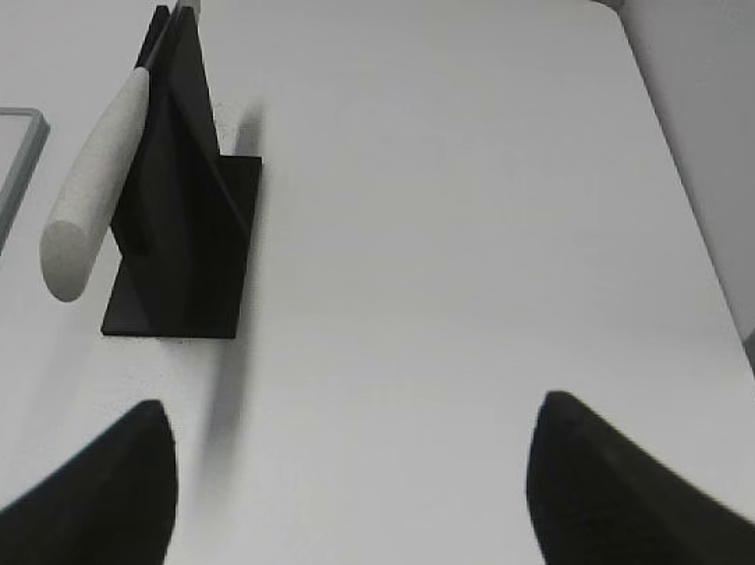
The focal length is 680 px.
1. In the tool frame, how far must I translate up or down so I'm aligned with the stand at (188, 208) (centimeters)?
It's 3.9cm down in the gripper's frame.
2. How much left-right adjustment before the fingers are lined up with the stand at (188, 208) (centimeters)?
About 9.3cm to the left.
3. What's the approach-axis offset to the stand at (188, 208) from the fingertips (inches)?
The stand at (188, 208) is 11.5in ahead.
